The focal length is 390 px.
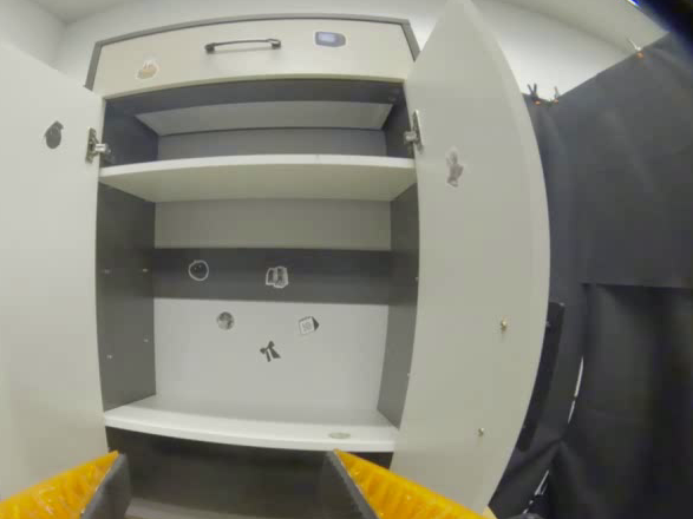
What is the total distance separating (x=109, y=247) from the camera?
519mm

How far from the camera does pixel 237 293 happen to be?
0.752 m

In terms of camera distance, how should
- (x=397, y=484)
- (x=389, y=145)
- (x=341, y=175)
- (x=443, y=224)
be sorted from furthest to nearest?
(x=389, y=145)
(x=341, y=175)
(x=443, y=224)
(x=397, y=484)

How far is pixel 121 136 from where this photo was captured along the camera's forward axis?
548mm

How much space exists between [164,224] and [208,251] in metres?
0.115

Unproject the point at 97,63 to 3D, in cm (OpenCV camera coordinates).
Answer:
(-37.9, -41.9, 47.5)

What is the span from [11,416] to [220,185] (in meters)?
0.501

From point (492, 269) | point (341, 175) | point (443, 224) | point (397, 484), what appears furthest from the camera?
point (341, 175)

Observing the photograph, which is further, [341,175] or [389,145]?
[389,145]

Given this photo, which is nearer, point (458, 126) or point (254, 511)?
point (458, 126)

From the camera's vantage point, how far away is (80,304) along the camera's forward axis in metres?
0.424

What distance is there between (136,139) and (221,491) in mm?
811

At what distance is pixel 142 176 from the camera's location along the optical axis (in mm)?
488

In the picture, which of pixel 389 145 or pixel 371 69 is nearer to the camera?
pixel 371 69

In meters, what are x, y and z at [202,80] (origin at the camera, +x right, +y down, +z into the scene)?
(-0.188, -0.318, 0.491)

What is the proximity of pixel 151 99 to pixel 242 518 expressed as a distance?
0.864 m

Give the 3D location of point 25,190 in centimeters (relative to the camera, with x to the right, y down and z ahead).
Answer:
(-34.4, -10.8, 30.7)

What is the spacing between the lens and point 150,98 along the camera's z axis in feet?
1.690

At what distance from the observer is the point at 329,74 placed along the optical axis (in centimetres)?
51.0

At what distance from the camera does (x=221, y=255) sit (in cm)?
74.9

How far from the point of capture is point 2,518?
0.150 ft

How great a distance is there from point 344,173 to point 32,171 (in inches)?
16.35

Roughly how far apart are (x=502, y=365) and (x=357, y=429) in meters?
0.405
